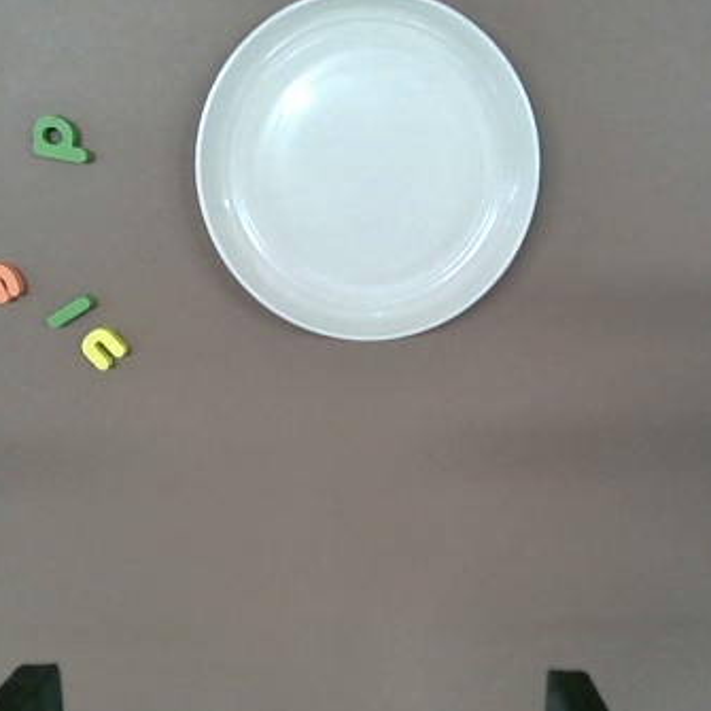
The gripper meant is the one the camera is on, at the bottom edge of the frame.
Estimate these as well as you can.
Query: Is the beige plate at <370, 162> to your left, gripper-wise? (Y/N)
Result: N
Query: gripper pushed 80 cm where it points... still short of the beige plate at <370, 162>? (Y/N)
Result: N
